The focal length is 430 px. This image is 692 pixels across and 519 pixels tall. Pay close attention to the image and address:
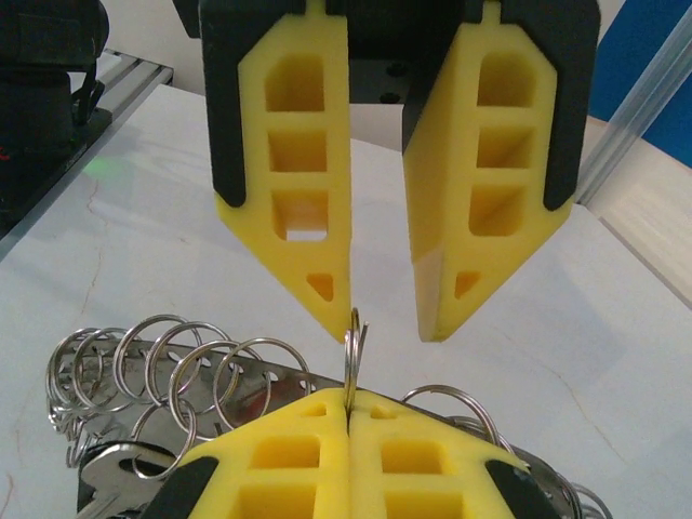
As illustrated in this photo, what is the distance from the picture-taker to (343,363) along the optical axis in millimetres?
282

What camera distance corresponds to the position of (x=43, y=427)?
0.641 ft

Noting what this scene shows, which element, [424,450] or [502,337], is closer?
[424,450]

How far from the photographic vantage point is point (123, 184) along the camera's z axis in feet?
1.183

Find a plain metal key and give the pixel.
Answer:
(109, 470)

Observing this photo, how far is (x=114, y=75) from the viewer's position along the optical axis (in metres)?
0.531

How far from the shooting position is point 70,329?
23.9 cm

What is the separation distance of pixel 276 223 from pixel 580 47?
66 mm

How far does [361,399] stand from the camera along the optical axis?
84 millimetres

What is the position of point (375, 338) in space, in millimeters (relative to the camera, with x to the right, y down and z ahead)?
(23, 58, 311)

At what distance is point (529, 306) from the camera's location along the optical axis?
41.6 centimetres

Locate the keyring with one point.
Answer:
(354, 351)

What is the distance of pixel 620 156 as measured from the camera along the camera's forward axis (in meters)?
0.727

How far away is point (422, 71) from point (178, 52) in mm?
606

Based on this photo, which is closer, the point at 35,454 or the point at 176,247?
the point at 35,454

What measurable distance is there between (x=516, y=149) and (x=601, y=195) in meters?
0.795

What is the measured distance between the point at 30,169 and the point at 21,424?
0.703 ft

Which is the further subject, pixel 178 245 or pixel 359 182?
pixel 359 182

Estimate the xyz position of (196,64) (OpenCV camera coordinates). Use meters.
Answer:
(-0.214, -0.283, 0.611)
